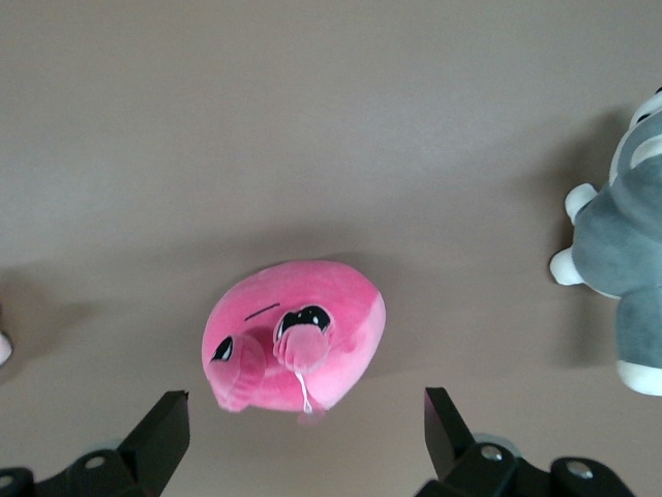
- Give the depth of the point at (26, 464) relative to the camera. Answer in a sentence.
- It's 533 millimeters away.
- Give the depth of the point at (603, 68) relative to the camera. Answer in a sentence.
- It's 416 millimeters away.
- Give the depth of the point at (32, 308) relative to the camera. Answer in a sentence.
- It's 495 millimeters away.
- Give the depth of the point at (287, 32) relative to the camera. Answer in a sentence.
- It's 427 millimeters away.
